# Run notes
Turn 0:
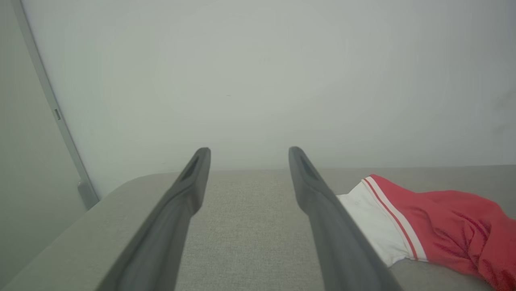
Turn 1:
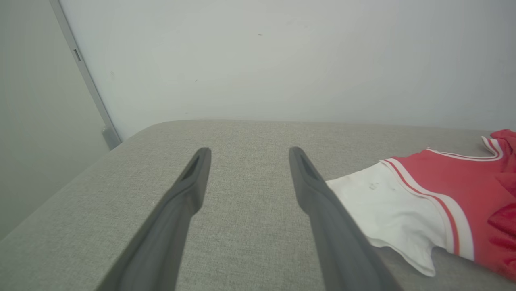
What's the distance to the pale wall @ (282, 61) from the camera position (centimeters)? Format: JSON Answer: {"estimate_cm": 54.2}
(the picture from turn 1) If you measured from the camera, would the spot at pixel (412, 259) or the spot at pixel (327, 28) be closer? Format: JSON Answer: {"estimate": "spot at pixel (412, 259)"}
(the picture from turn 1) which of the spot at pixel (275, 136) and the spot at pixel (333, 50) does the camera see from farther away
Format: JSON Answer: {"estimate": "spot at pixel (333, 50)"}
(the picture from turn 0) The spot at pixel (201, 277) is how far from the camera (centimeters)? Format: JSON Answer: {"estimate_cm": 24.1}
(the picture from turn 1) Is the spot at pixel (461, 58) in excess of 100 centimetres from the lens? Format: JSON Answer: {"estimate": false}
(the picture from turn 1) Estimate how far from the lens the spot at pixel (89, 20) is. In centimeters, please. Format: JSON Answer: {"estimate_cm": 58.0}
